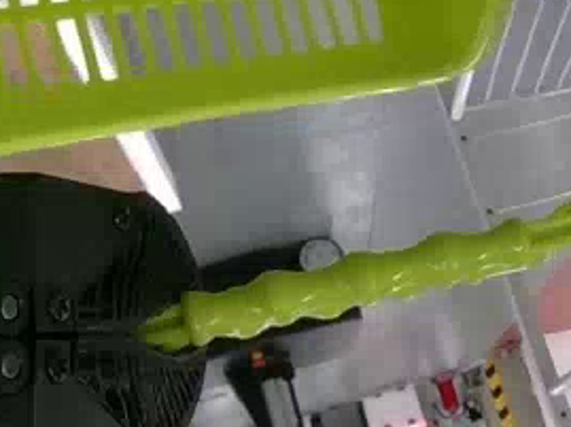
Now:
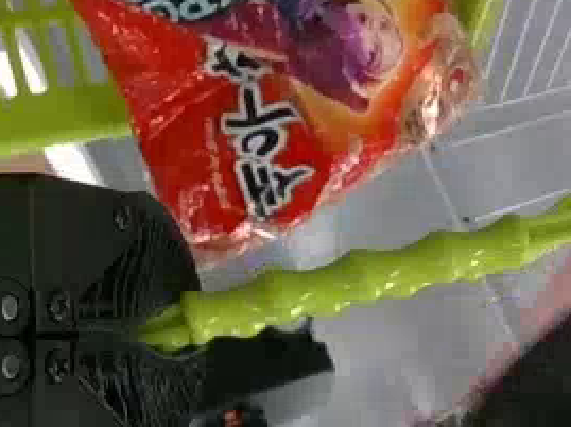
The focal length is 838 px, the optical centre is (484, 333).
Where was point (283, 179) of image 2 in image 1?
moved
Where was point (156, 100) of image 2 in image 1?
moved
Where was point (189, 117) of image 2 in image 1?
moved
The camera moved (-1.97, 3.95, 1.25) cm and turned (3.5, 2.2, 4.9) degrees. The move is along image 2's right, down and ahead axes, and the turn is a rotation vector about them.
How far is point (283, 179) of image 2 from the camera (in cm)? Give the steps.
Match in image 1: it moved, so can't triangulate
Depth ≈ 27.7 cm
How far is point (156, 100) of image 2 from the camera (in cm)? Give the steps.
Match in image 1: it moved, so can't triangulate
Depth ≈ 26.7 cm
